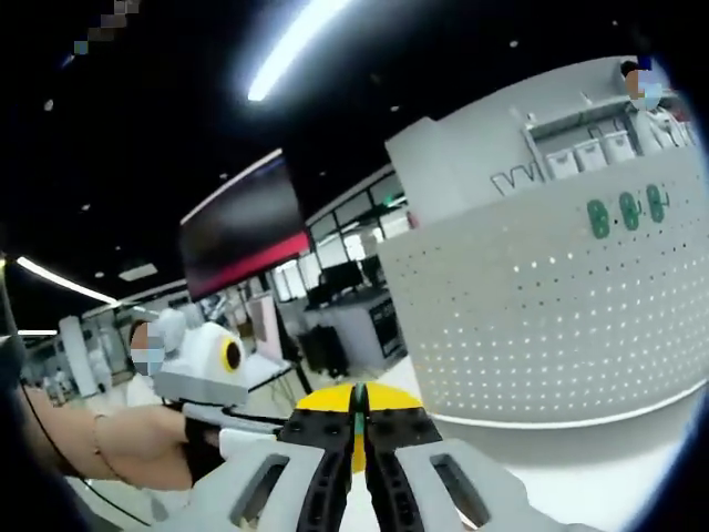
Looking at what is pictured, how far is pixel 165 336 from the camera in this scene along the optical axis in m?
0.121

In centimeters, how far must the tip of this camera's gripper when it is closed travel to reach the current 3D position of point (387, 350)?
252.0

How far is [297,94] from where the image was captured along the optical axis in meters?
1.674

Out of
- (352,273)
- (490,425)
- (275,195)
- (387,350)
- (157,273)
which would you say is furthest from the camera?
(157,273)

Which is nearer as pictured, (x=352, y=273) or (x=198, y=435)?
(x=198, y=435)

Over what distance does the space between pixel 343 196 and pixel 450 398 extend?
4.564 m

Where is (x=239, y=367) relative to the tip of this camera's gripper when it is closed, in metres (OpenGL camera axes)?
(-0.108, -0.020, -0.035)

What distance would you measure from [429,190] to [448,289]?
2662mm

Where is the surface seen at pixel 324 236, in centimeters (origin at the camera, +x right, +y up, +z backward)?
(-80.6, 87.3, -536.3)

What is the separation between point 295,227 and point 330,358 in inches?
86.17

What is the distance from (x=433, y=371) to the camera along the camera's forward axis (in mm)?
381

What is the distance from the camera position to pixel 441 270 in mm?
328

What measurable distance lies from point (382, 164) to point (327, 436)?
4069mm

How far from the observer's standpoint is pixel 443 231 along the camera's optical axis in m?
0.310

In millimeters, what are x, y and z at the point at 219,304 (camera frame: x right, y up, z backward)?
(-2852, -614, -4203)

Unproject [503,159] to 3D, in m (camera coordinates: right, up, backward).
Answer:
(1.630, 1.301, -2.050)

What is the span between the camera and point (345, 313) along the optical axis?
258.1 cm

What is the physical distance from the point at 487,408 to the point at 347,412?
37.4 cm

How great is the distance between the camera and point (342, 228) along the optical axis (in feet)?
16.008

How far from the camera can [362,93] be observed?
189.7 centimetres

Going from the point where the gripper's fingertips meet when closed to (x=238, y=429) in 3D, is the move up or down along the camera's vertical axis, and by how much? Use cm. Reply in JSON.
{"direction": "down", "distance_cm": 3.9}

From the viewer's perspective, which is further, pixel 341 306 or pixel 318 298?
pixel 318 298

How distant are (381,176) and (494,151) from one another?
2133 millimetres

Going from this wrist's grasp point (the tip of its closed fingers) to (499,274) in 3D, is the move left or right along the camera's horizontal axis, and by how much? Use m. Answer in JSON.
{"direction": "right", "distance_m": 0.171}

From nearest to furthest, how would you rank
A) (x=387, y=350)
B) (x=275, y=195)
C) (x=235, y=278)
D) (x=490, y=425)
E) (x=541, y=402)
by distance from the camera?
(x=541, y=402), (x=490, y=425), (x=275, y=195), (x=235, y=278), (x=387, y=350)

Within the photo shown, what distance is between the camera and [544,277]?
0.224m

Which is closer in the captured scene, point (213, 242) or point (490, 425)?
point (490, 425)
